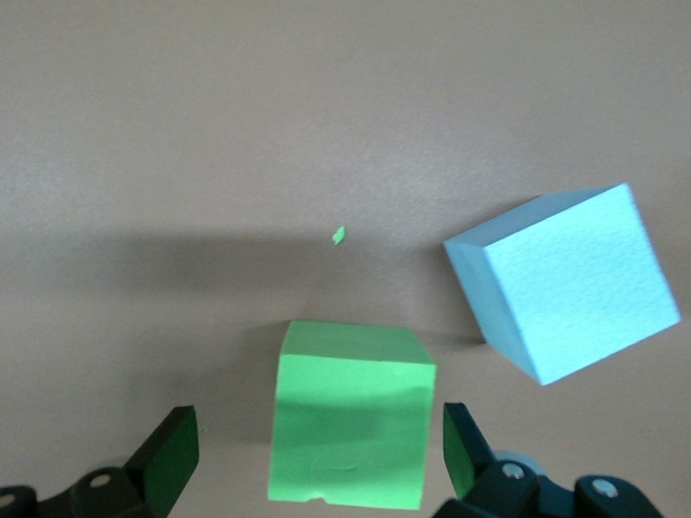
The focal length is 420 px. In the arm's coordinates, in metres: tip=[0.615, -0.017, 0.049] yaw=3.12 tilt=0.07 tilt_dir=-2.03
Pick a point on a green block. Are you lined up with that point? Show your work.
Green block: at (352, 426)
Where the gripper would land: (320, 412)
Offset right in the image ≈ 0.012 m
Offset up in the image ≈ -0.004 m
Image right, in the arm's axes = (cos(yaw), sin(yaw)) = (cos(3.12), sin(3.12)) = (-1.000, 0.022)
Image up, in the arm's axes = (-sin(yaw), cos(yaw)) = (-0.022, -1.000)
Move = offset right * image right + offset up * image up = 0.012 * (-1.000, 0.022) + (-0.004) * (-0.022, -1.000) = (-0.012, 0.004) m
Target = tip + move = (0.615, -0.017) + (-0.012, 0.004) = (0.603, -0.013) m
Distance to move = sqrt((-0.012)^2 + 0.004^2) = 0.013 m
Lined up (within 0.02 m)? 0.013 < 0.02, so yes
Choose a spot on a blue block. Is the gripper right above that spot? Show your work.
Blue block: at (563, 282)
Where the gripper would land: (320, 412)
Offset right in the image ≈ 0.093 m
Offset up in the image ≈ 0.051 m
Image right, in the arm's axes = (cos(yaw), sin(yaw)) = (cos(3.12), sin(3.12)) = (-1.000, 0.022)
Image up, in the arm's axes = (-sin(yaw), cos(yaw)) = (-0.022, -1.000)
Move = offset right * image right + offset up * image up = 0.093 * (-1.000, 0.022) + 0.051 * (-0.022, -1.000) = (-0.094, -0.049) m
Target = tip + move = (0.615, -0.017) + (-0.094, -0.049) = (0.521, -0.066) m
Distance to move = sqrt((-0.094)^2 + (-0.049)^2) = 0.106 m
Lined up (within 0.02 m)? 0.106 >= 0.02, so no
